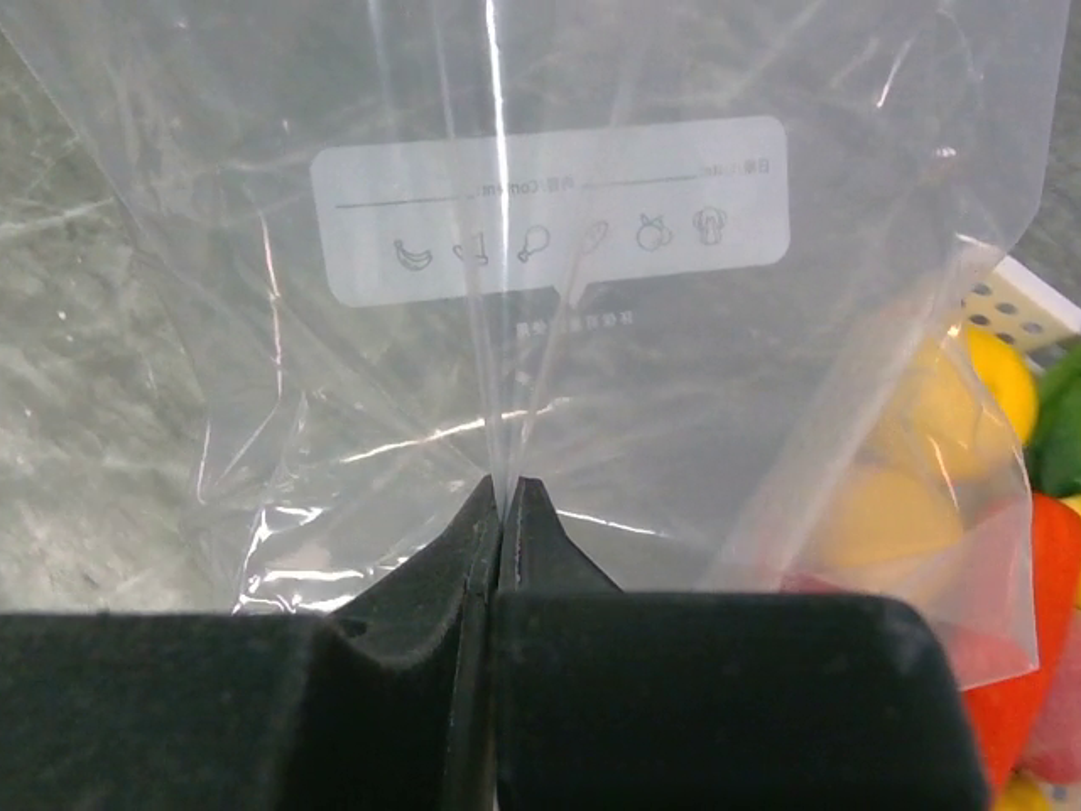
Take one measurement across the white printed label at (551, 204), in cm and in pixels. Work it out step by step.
Actual size ≈ 3.5 cm
Endpoints: (546, 134), (558, 289)
Size in the image = √((558 - 546)² + (289 - 134)²) = 155 px
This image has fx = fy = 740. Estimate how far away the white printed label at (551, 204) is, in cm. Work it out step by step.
Distance = focal length · actual size / size in the image = 740 · 3.5 / 155 = 16.7 cm
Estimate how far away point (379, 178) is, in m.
0.170
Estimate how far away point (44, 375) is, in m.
0.317
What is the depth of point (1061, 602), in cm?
30.2
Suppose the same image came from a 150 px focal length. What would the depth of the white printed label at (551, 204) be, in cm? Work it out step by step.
Distance = focal length · actual size / size in the image = 150 · 3.5 / 155 = 3.4 cm
